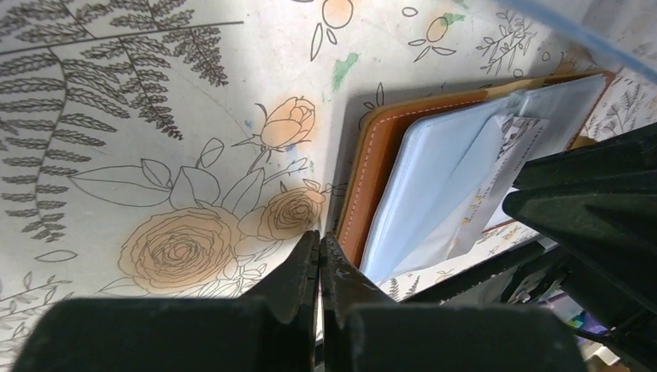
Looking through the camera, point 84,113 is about 8.5 centimetres away.
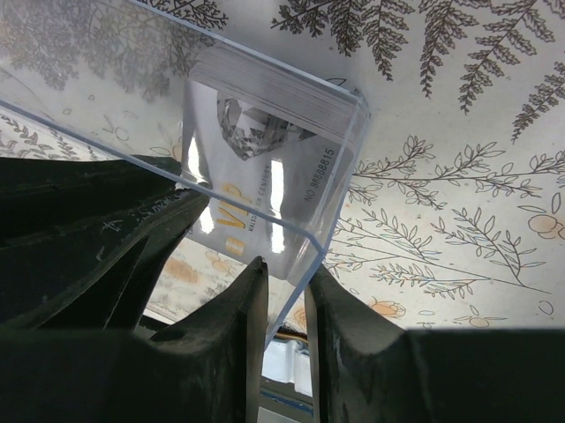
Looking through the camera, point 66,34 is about 15.1 centimetres away.
